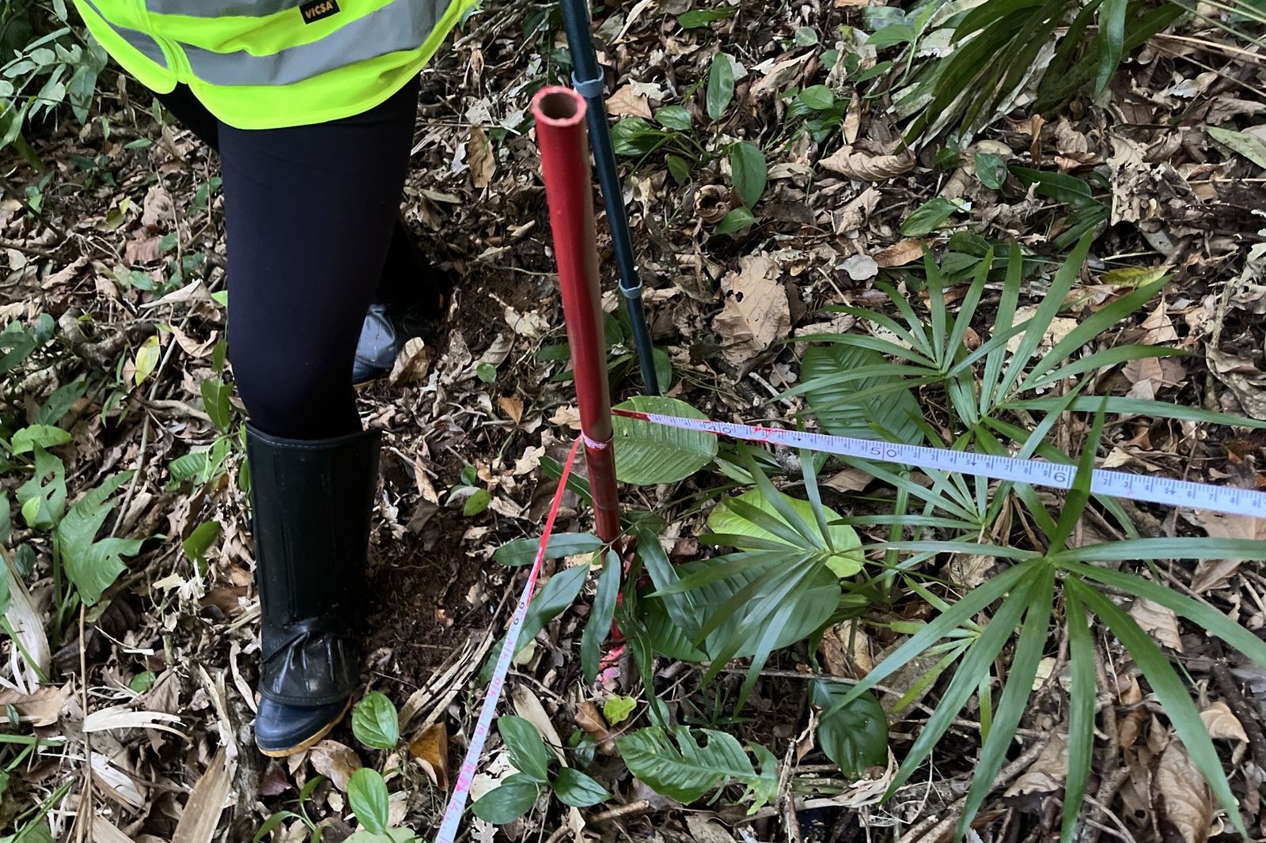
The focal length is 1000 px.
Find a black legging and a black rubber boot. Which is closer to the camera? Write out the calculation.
Black legging: at (307, 255), depth: about 100.3 cm
Black rubber boot: at (308, 580), depth: about 119.3 cm
Compare the depths: 100.3 < 119.3
Closer: black legging
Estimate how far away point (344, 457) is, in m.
1.129
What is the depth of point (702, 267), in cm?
146.4
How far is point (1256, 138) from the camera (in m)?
1.256
